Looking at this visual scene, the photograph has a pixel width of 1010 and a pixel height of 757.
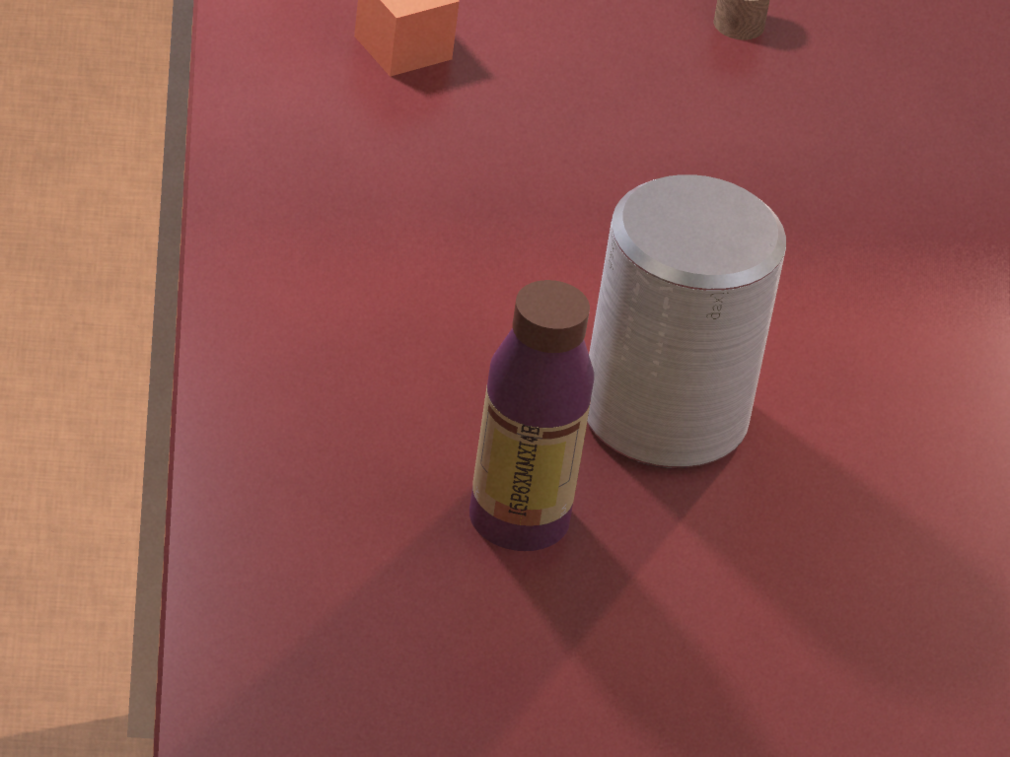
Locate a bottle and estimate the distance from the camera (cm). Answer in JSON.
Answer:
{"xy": [534, 421], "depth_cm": 149.8}

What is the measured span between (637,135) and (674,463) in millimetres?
237

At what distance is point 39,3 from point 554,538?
1507 mm

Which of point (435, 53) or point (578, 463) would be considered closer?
point (578, 463)

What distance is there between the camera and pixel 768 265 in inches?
60.42

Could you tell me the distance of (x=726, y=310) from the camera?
1533 millimetres

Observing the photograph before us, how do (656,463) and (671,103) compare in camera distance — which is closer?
(656,463)

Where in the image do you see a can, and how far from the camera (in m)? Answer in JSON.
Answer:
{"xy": [683, 319], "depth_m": 1.534}

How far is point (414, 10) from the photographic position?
5.790 ft

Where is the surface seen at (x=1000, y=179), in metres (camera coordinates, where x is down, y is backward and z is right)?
(-0.096, -1.774, 0.238)

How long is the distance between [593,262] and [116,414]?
38.14 inches

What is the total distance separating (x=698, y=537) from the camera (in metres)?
1.565

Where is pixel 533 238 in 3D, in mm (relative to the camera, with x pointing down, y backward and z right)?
(-65, -1702, 13)

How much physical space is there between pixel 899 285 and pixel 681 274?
0.214 metres

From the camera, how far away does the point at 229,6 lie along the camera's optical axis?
5.937 ft

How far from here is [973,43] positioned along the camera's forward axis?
1856 millimetres

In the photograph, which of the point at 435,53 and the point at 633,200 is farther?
the point at 435,53

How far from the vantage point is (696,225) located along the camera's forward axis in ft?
5.072

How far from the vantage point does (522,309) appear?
4.855ft
